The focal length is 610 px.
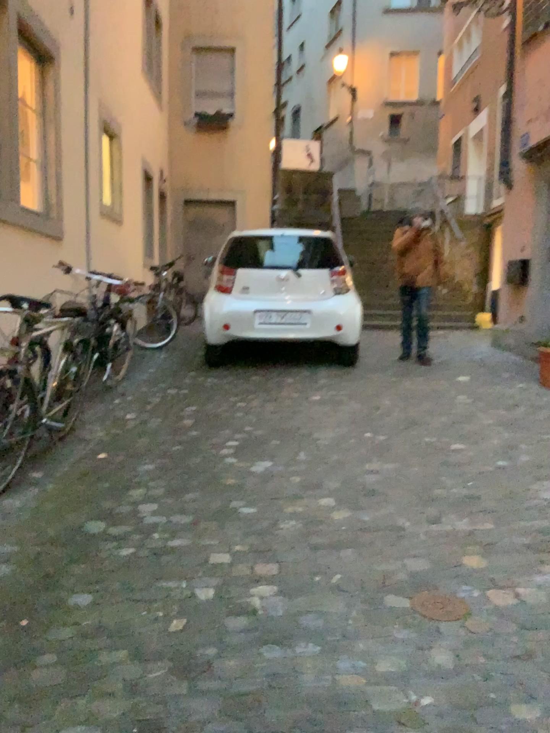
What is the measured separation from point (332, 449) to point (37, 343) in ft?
6.20

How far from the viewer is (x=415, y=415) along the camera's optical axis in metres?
4.55

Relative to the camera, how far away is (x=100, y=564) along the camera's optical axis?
8.02ft

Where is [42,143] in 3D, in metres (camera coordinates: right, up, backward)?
(-1.64, 1.53, -4.32)

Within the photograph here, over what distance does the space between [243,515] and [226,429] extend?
54.2 inches

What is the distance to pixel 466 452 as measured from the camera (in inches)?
147

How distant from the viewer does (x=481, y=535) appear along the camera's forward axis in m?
2.66

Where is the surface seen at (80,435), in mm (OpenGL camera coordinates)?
(-1290, -511, -4055)

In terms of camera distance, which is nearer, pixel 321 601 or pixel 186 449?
pixel 321 601

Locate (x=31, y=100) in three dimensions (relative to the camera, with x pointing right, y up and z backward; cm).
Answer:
(-163, 174, -410)

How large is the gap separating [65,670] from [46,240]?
338 centimetres

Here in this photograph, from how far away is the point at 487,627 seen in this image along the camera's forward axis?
6.61 ft

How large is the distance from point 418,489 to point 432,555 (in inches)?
27.5

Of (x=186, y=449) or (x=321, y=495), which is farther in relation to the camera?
(x=186, y=449)

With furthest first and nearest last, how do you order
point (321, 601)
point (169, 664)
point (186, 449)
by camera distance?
point (186, 449), point (321, 601), point (169, 664)

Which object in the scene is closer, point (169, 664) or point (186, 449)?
point (169, 664)

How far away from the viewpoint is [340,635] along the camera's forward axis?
1.98 m

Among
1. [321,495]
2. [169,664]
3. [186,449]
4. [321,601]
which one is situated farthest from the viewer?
[186,449]

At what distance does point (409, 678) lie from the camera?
178 centimetres

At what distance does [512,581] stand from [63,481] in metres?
2.27

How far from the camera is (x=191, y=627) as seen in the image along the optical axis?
2.03 meters

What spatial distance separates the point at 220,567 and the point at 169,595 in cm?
27

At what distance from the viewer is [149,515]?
2889 millimetres
